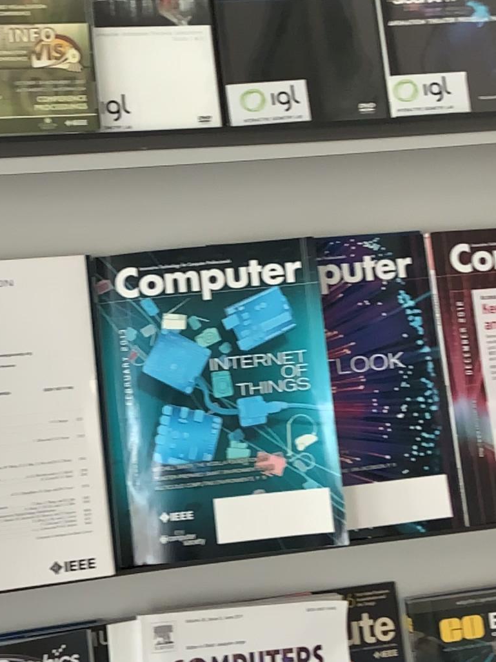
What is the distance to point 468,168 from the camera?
3.35 ft

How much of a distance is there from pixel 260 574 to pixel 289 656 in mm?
83

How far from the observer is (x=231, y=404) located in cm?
91

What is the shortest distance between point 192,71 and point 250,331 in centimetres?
24

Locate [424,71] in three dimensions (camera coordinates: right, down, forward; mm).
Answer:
(145, -214, 850)

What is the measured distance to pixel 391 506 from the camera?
0.94 metres

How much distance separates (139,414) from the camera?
907 mm

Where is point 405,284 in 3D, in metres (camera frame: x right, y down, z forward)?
(0.15, -0.04, 0.97)

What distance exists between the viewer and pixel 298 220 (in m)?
0.98

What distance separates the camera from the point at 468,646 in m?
1.09

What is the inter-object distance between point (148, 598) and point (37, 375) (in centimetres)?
28

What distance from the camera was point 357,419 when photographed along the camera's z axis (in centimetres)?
95

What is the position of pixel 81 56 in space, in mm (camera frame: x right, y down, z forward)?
(-128, -211, 780)

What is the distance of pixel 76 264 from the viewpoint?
0.90 meters

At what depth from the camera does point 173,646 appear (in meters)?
1.02
